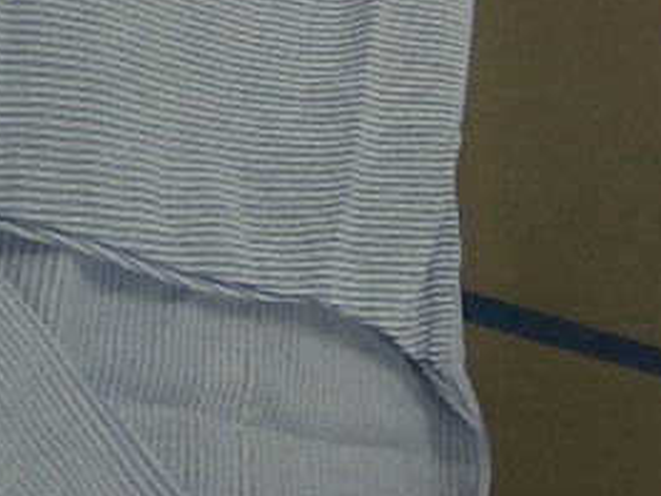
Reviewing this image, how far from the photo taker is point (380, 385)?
1.078ft

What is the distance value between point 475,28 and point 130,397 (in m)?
0.192

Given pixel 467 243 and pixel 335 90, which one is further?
pixel 467 243

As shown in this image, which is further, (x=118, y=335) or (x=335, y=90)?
(x=335, y=90)

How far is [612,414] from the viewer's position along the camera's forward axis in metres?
0.402

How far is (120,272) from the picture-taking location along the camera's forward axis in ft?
0.917

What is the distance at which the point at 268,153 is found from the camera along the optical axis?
0.313 metres

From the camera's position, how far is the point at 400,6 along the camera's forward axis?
0.360 m

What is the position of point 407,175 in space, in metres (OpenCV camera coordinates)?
(0.022, -0.021, 0.344)

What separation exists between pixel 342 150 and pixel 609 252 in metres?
0.134

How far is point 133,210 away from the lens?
0.919ft

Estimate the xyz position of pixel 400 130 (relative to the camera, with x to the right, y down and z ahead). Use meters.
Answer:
(0.020, -0.035, 0.346)

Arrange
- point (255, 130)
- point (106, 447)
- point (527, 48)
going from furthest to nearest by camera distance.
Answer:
point (527, 48), point (255, 130), point (106, 447)

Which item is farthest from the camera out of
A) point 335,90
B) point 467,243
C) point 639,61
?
point 639,61

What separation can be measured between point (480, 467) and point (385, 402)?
0.034 metres

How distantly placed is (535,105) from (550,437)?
0.114m

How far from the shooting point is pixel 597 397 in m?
0.399

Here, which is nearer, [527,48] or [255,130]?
[255,130]

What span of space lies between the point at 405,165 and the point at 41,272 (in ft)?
0.404

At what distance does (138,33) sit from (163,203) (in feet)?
0.150

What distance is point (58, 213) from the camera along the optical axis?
0.266 m

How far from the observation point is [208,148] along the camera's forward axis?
0.985 feet

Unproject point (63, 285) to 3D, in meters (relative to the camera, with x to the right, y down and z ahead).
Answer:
(-0.062, 0.009, 0.267)
